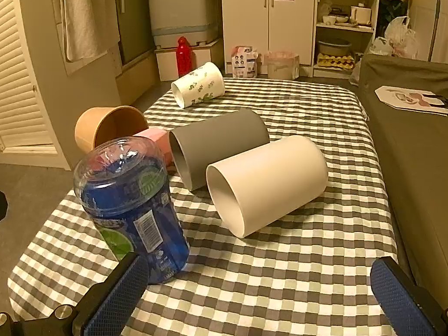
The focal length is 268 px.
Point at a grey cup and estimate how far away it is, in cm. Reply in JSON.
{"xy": [216, 144], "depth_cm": 26.8}
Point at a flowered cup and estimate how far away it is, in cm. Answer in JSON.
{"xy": [198, 90], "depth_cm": 44.1}
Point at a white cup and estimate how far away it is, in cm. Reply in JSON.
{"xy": [267, 184], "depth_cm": 21.9}
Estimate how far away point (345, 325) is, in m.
0.176
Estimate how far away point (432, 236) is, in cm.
49.1
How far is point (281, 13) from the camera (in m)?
1.701
